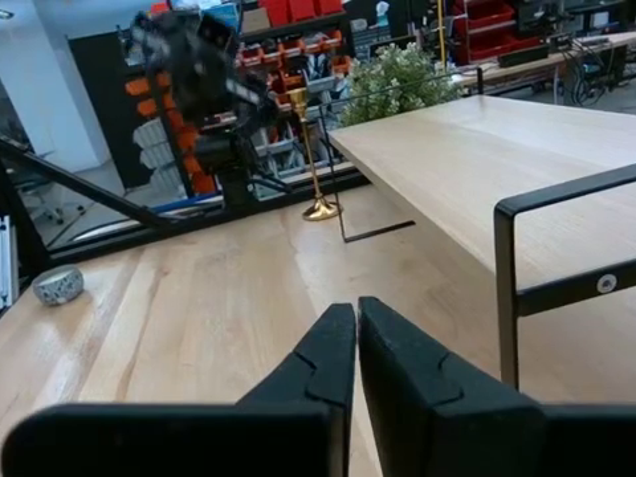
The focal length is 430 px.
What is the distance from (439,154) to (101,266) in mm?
591

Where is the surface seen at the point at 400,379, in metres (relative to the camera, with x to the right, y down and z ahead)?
(0.013, 0.023, 0.069)

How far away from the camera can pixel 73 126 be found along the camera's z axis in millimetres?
4511

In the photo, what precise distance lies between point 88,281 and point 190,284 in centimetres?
20.3

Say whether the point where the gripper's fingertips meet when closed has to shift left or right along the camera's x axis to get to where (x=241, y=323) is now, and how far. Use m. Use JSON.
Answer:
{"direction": "left", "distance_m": 0.090}

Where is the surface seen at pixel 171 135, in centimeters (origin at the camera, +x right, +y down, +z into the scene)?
(-93.0, -65.0, 271.1)

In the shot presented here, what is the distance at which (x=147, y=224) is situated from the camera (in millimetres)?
741

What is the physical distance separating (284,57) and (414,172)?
2160 mm

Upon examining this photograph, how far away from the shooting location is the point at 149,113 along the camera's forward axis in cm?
279.8

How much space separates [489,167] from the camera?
281mm

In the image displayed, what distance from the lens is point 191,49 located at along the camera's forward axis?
0.516m

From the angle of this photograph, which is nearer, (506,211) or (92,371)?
(506,211)

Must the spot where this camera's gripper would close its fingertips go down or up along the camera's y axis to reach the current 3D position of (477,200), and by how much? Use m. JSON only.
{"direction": "up", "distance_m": 0.040}

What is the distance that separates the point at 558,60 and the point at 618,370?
2653 millimetres

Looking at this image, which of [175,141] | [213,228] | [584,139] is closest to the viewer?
[584,139]

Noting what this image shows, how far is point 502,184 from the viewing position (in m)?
0.250

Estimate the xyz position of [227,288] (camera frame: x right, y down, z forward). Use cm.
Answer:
(-11.4, 6.2, 53.4)

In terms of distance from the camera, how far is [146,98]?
2763 mm

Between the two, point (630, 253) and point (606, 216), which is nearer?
point (630, 253)

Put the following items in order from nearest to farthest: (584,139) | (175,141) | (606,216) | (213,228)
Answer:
(606,216)
(584,139)
(213,228)
(175,141)

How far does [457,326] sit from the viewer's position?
376 mm

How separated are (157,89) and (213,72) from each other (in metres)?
2.375

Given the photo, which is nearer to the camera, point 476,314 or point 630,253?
point 630,253

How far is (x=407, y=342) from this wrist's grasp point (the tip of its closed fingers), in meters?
0.032

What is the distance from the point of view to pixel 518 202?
0.146 m

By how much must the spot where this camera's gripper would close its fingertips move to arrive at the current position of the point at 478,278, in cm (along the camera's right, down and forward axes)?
(6.0, -0.2, 7.6)

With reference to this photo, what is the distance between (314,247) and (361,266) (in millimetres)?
100
